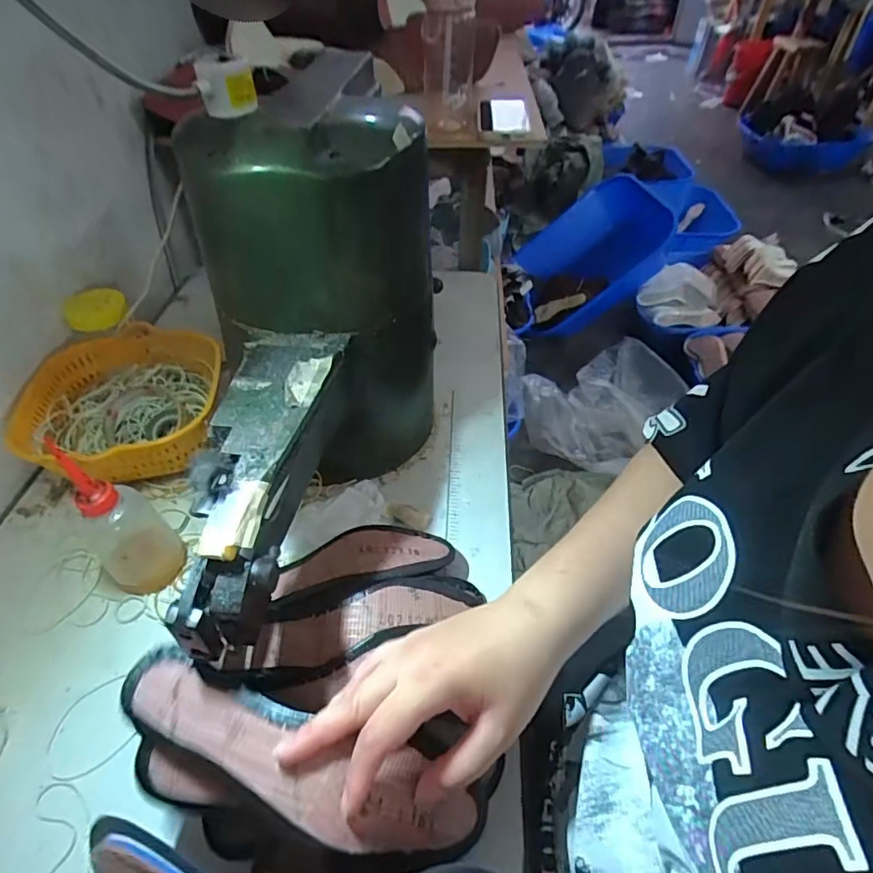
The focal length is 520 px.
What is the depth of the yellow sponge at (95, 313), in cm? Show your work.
Edges: (62, 309), (128, 309)
Real size ≈ 8.0 cm
Apparent size = 128 - 62 = 66 px
Distance = focal length × real size / apparent size = 520 × 8.0 / 66 = 63.0 cm
